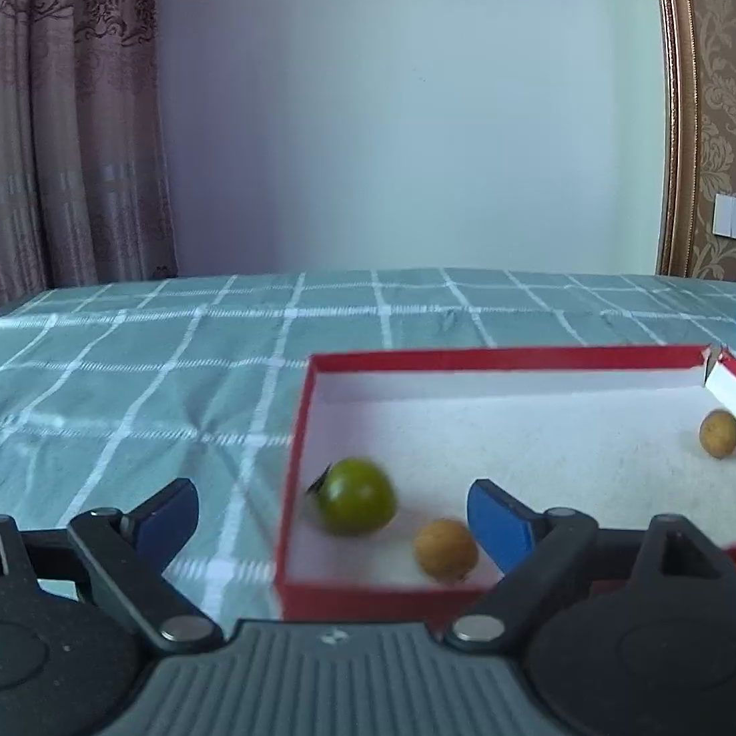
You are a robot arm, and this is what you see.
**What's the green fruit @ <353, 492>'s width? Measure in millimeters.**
About 34 millimeters

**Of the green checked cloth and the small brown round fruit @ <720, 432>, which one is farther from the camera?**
The green checked cloth

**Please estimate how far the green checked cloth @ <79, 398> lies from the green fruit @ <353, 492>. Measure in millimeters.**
About 245 millimeters

